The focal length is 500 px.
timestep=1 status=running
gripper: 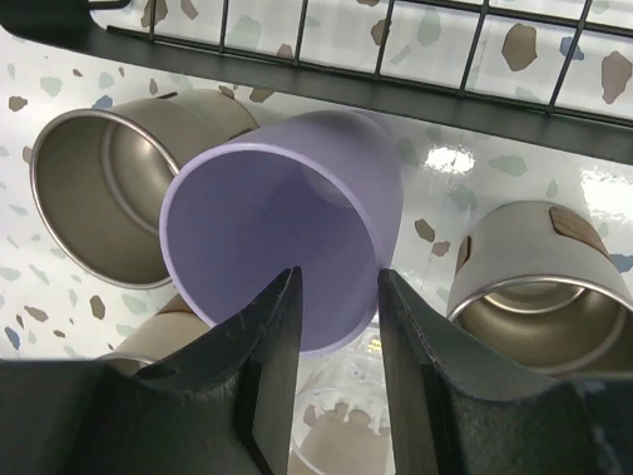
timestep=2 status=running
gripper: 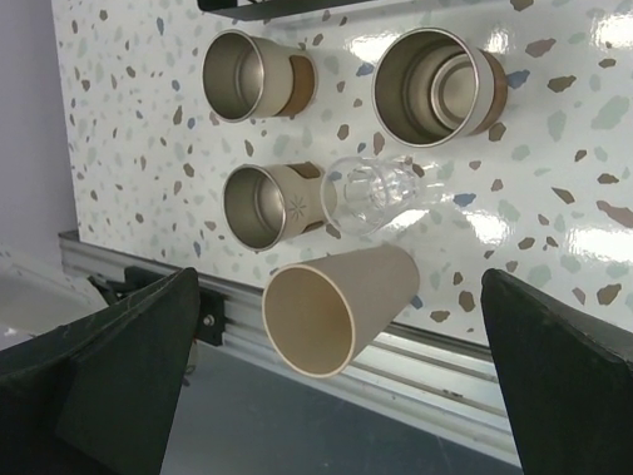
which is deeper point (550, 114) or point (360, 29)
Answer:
Point (360, 29).
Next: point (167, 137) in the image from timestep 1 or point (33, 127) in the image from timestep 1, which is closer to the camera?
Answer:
Point (167, 137) in the image from timestep 1.
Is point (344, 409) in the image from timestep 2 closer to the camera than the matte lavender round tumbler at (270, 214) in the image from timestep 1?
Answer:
No.
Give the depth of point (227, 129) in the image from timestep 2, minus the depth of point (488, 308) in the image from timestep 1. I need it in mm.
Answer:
306 mm.
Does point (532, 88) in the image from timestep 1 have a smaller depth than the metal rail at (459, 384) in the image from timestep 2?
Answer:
Yes.
